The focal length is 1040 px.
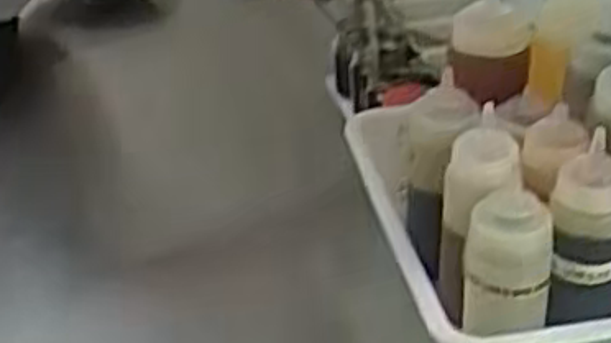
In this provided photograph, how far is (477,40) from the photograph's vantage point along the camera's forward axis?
843mm

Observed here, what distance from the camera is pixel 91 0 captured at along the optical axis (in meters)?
1.49

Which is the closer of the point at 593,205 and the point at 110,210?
the point at 593,205

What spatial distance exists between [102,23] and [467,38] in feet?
2.54

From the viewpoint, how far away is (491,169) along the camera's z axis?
736 millimetres

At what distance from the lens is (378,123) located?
954mm

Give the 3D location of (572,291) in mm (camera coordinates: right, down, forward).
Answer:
(192, 86, 739)

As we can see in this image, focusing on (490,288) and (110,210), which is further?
(110,210)

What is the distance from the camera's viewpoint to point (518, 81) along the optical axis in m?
0.85

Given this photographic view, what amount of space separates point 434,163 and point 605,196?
0.539 feet

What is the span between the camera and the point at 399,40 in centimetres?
115.1

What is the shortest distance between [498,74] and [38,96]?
23.75 inches

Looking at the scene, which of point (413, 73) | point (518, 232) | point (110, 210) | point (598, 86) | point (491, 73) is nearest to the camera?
point (518, 232)

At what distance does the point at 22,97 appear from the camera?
1237mm

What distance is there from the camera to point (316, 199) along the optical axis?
4.066 ft

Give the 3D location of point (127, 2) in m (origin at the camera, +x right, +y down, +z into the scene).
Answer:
(-0.253, -0.241, 1.513)

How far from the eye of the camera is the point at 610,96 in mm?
752

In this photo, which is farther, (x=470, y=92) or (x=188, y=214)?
(x=188, y=214)

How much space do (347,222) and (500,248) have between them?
0.57 meters

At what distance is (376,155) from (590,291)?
0.908ft

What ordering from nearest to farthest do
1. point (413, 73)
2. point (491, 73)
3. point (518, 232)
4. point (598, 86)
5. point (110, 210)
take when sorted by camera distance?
1. point (518, 232)
2. point (598, 86)
3. point (491, 73)
4. point (413, 73)
5. point (110, 210)

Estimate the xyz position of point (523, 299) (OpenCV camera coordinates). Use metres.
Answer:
(0.149, 0.088, 0.707)

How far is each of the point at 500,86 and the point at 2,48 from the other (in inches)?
27.55
